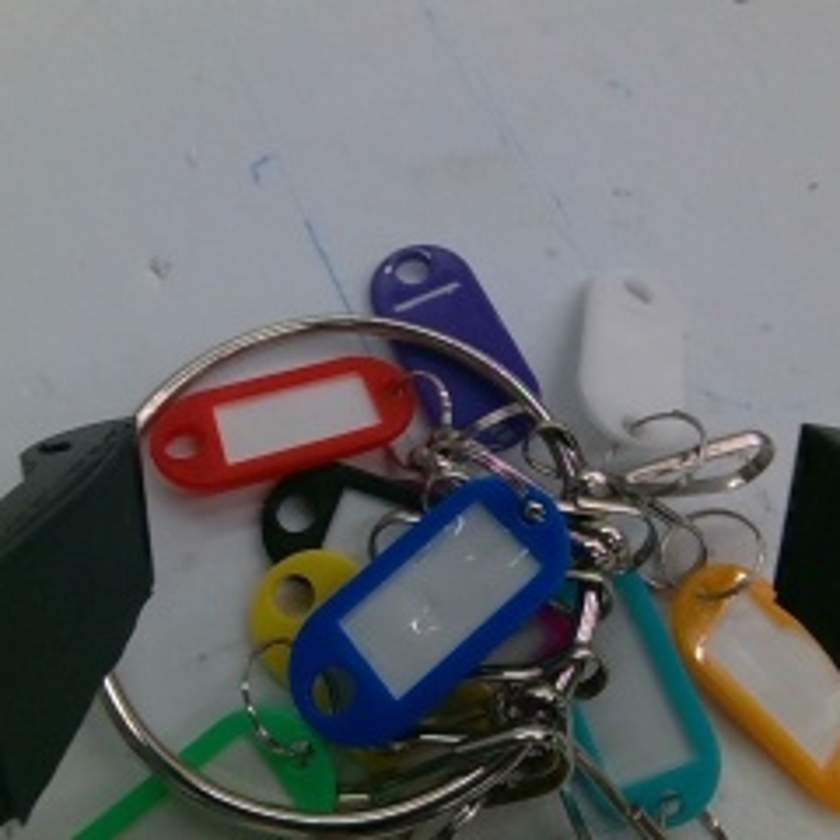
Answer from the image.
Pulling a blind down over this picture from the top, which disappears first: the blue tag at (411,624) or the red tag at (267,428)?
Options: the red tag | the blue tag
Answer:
the red tag
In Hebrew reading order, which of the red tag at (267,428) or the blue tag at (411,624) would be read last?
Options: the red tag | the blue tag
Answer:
the red tag
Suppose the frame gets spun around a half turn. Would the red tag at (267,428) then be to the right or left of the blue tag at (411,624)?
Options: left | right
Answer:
right
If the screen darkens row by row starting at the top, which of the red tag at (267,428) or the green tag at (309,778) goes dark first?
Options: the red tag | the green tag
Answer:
the red tag
